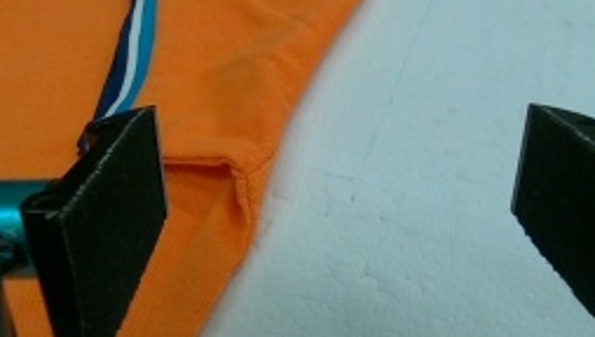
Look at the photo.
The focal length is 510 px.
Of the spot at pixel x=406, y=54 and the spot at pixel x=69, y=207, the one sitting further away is the spot at pixel x=406, y=54.
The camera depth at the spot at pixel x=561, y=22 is 8.8 inches.
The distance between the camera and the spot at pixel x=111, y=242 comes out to 3.3 inches.
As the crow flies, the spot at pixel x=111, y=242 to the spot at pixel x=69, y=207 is 0.6 inches.
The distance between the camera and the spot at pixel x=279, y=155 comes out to 7.5 inches.
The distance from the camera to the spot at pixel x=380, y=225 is 6.6 inches.
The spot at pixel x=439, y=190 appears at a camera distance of 6.8 inches.
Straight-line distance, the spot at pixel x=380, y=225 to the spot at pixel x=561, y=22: 5.3 inches.
